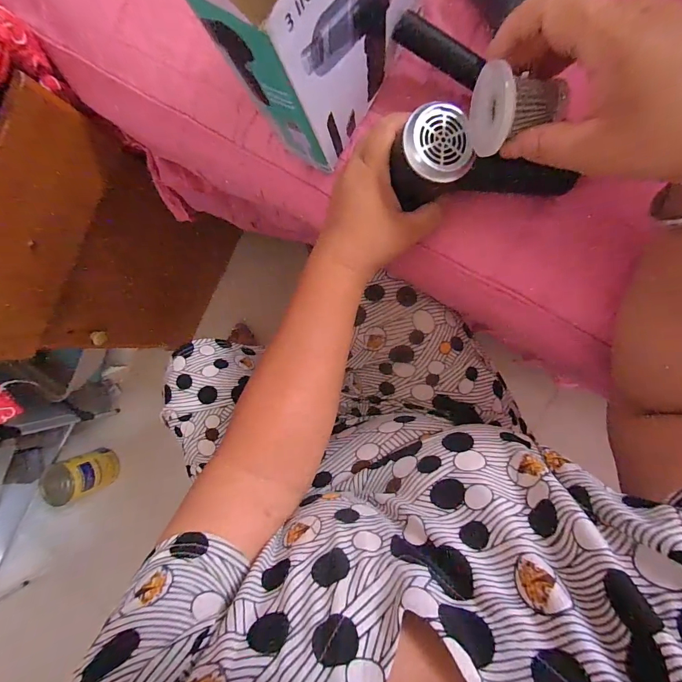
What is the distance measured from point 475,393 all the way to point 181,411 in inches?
13.15

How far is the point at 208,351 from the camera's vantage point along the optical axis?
0.457 meters

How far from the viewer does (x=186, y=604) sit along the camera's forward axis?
7.90 inches

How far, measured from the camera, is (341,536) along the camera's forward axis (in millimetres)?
239

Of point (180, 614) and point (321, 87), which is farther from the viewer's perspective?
point (321, 87)

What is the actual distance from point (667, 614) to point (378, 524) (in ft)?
0.486

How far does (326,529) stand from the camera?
248mm

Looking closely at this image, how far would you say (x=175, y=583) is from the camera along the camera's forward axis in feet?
0.683

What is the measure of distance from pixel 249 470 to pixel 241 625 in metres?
0.093

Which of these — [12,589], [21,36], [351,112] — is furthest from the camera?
[12,589]

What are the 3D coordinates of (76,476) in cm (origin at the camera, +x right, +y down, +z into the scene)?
(-63.2, 32.3, 87.1)

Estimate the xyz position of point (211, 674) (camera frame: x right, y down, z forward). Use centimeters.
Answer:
(-5.9, 15.2, 16.6)

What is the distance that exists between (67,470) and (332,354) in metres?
0.897

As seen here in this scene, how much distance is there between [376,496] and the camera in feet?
0.932

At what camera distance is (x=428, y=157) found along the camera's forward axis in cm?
25.7

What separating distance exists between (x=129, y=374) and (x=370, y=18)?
1.018 meters

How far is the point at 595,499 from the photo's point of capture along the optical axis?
22.2 centimetres

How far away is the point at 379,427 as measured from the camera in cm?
36.2

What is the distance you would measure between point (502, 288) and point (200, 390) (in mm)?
343

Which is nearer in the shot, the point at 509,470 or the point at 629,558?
the point at 629,558

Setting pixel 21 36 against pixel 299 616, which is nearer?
pixel 299 616

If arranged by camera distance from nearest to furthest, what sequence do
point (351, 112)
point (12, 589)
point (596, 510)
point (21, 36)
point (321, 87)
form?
1. point (596, 510)
2. point (321, 87)
3. point (351, 112)
4. point (21, 36)
5. point (12, 589)

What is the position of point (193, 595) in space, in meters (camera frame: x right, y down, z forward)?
(-0.083, 0.143, 0.205)
